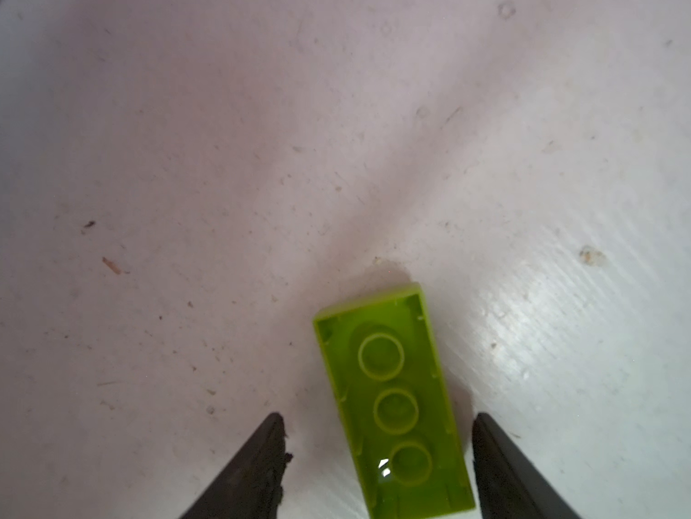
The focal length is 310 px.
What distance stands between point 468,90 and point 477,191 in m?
0.027

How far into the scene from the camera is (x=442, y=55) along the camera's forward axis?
0.084 metres

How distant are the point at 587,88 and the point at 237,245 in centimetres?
11.2

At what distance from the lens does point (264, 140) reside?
0.097 meters

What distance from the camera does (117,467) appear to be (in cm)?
12.0

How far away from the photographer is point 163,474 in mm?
118

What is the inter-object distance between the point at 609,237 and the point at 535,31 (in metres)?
0.058

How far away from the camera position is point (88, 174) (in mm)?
108

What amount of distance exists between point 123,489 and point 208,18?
15.1 centimetres

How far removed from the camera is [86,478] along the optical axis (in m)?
0.123

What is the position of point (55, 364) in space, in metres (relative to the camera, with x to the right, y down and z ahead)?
(-0.099, 0.034, 0.119)

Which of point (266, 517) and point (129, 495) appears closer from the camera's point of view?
point (266, 517)

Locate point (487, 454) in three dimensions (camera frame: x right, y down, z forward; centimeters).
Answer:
(3.7, 4.7, 7.7)

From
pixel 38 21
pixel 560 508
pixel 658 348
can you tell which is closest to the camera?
pixel 560 508

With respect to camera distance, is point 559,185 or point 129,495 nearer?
point 559,185

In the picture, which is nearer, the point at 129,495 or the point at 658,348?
the point at 658,348

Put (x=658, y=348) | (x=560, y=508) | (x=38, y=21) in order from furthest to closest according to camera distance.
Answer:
(x=38, y=21), (x=658, y=348), (x=560, y=508)

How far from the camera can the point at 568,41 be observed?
0.078 meters

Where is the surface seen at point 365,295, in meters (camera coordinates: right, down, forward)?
(0.007, 0.010, 0.097)

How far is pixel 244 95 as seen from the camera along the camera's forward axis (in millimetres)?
96

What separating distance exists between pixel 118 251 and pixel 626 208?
0.517 feet

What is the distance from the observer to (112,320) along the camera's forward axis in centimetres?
11.3

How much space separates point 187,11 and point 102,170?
0.053m
